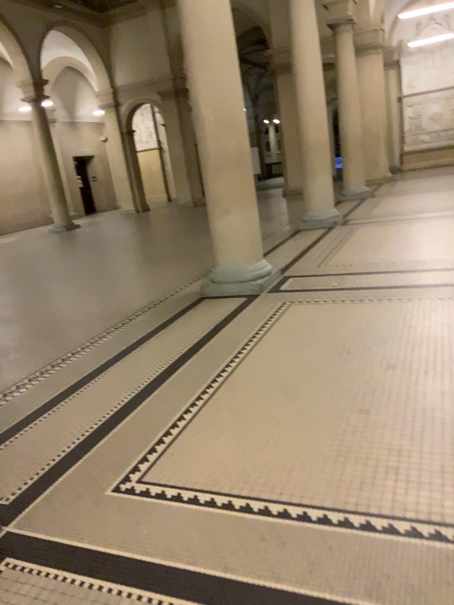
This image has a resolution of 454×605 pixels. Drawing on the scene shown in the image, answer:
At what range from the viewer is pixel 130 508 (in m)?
2.12

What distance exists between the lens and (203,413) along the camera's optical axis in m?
2.82

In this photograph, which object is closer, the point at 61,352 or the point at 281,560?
the point at 281,560

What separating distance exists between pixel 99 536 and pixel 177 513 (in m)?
0.31

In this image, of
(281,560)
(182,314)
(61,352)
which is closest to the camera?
(281,560)

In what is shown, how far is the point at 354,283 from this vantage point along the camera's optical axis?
4855mm

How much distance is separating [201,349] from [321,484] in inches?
73.1

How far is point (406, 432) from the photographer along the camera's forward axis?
237 centimetres

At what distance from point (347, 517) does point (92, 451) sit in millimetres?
1357

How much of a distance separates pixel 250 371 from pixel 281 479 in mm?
1174

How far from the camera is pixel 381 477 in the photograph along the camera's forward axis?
2.07 metres

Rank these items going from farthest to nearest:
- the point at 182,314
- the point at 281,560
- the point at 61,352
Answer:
1. the point at 182,314
2. the point at 61,352
3. the point at 281,560

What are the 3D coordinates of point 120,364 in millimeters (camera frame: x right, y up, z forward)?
(-791, -512, 3777)

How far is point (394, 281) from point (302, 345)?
1.60 m

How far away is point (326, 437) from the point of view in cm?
242

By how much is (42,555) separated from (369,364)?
6.85 ft

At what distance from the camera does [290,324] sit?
405 centimetres

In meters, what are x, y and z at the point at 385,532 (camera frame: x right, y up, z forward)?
(0.57, -0.84, 1.78)

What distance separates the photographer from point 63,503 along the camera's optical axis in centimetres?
221

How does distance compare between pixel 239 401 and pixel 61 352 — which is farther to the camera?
pixel 61 352

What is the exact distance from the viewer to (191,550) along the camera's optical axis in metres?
1.83

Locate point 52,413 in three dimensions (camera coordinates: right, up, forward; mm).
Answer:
(-1074, -727, 3105)
